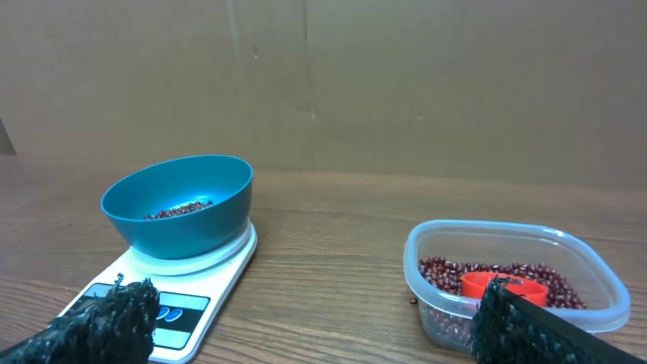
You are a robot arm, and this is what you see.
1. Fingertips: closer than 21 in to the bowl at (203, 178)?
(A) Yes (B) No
A
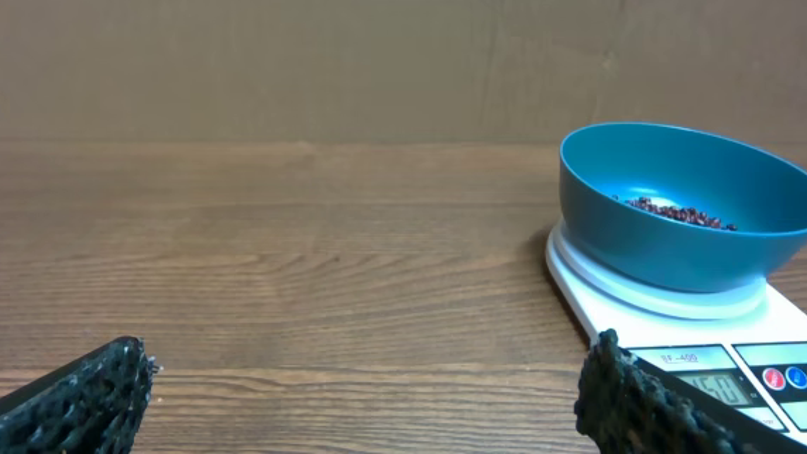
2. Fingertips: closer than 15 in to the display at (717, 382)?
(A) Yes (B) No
A
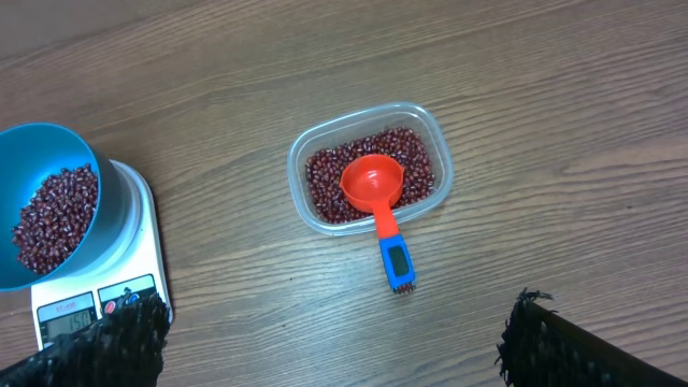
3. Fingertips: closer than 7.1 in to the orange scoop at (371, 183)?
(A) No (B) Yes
A
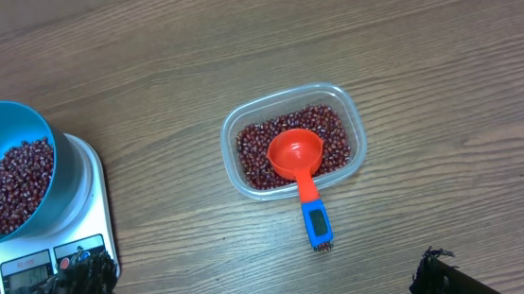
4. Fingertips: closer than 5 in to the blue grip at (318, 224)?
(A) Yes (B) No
B
